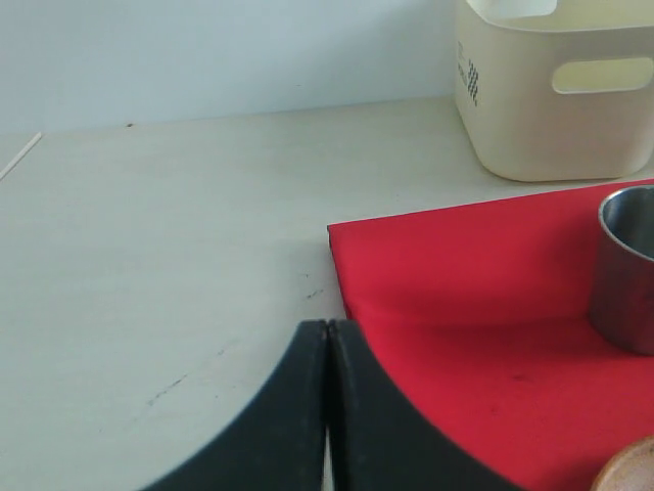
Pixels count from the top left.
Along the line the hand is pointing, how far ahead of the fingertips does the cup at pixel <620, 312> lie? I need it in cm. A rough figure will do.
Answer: 16
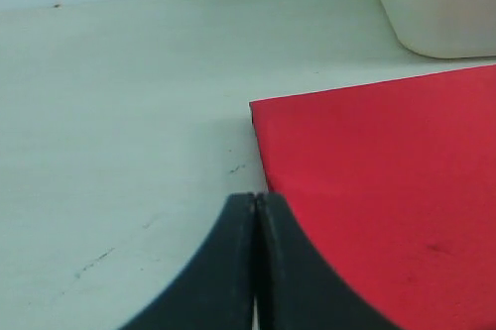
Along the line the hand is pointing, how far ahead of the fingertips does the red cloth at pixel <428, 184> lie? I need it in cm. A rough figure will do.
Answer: 19
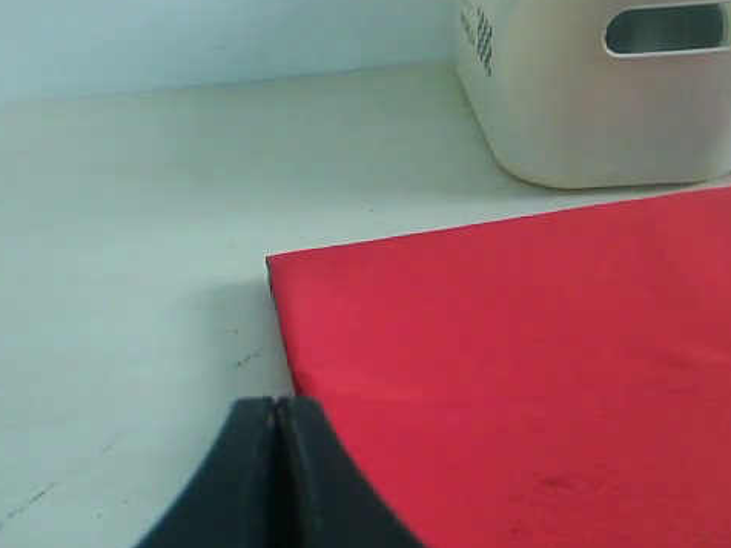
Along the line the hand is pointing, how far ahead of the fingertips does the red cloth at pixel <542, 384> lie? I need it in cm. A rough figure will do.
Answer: 19
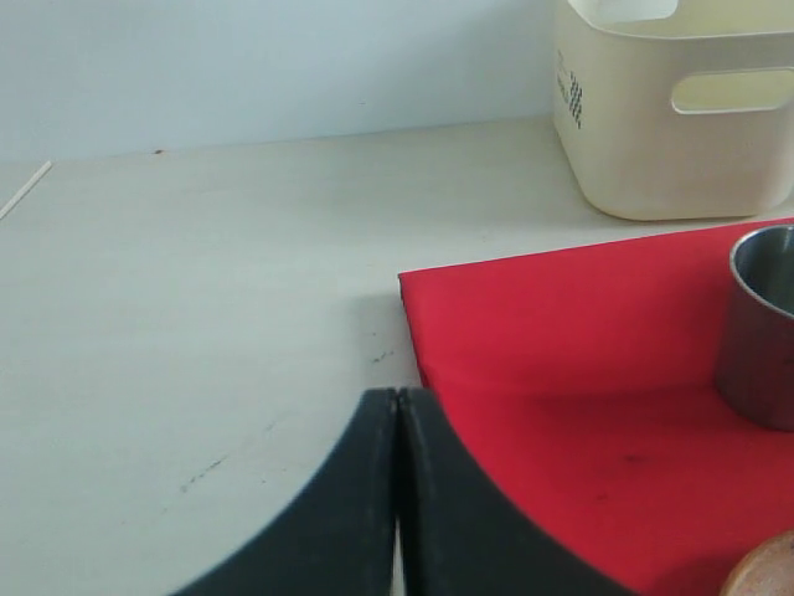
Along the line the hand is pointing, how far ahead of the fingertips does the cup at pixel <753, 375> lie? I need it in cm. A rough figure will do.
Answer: 16
